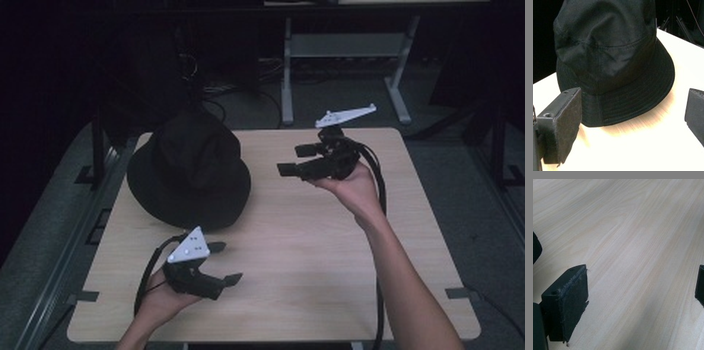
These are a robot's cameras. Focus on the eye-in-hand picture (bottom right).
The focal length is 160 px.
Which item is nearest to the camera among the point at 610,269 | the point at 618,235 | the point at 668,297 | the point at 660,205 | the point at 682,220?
the point at 668,297

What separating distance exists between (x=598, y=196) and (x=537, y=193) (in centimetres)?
12.8

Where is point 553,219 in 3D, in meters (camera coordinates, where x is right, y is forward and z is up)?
(-0.113, 0.278, 0.079)

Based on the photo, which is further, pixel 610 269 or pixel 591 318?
pixel 610 269

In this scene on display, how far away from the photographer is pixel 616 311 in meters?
0.174

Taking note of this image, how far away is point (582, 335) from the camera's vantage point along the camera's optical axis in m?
0.161

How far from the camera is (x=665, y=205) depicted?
302 mm

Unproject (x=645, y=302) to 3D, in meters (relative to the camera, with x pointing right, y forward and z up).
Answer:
(0.032, 0.180, -0.045)

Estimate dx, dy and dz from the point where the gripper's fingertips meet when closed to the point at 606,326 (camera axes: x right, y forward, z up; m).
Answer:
(-0.029, 0.053, -0.058)

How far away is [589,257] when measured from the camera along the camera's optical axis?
0.731 feet

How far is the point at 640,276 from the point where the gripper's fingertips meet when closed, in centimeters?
9.1

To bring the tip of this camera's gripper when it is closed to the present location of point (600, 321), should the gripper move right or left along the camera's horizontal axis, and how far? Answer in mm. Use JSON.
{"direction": "left", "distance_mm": 36}

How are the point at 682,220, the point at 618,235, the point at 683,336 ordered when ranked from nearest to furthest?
the point at 683,336 → the point at 618,235 → the point at 682,220

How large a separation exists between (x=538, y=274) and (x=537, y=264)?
18 millimetres

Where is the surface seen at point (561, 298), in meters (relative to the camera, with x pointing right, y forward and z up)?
(-0.024, 0.067, -0.015)

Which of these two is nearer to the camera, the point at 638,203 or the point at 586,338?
the point at 586,338

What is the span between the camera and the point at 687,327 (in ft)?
0.527

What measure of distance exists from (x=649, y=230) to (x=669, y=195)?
12.7cm

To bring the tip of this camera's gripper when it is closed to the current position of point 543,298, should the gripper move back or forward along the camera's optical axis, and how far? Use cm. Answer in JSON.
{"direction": "back", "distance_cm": 4.6}

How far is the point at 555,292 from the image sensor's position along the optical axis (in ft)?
0.225

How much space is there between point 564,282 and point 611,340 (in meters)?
0.108

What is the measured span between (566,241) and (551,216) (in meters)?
0.075

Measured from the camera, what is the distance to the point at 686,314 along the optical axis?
0.169 m

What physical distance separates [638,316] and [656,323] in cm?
2.1

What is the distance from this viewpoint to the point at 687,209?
29.4 cm

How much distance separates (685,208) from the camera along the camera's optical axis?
295 millimetres

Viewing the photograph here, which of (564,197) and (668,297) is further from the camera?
(564,197)
